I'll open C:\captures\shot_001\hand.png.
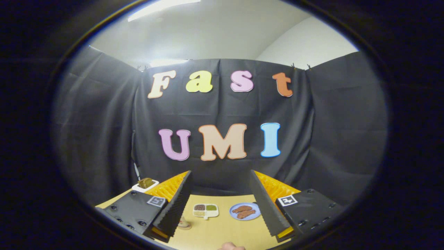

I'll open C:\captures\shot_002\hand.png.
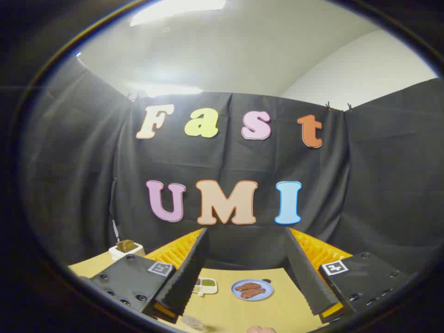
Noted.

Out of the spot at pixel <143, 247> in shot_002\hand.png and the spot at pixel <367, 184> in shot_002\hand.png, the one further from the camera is the spot at pixel <143, 247> in shot_002\hand.png.
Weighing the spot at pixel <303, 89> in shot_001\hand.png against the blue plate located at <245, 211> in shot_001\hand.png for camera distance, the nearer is the blue plate located at <245, 211> in shot_001\hand.png.
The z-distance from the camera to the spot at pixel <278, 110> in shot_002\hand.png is 97.7cm.
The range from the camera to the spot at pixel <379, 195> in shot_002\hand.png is 53.2cm.
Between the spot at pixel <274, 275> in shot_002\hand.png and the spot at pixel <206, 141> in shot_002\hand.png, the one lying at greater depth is the spot at pixel <206, 141> in shot_002\hand.png.
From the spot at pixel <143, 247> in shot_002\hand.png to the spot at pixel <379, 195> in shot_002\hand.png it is 170.9cm.
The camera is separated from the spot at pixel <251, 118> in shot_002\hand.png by 97.5cm.
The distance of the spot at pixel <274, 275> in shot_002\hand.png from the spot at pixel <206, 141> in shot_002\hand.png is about 101.9cm.
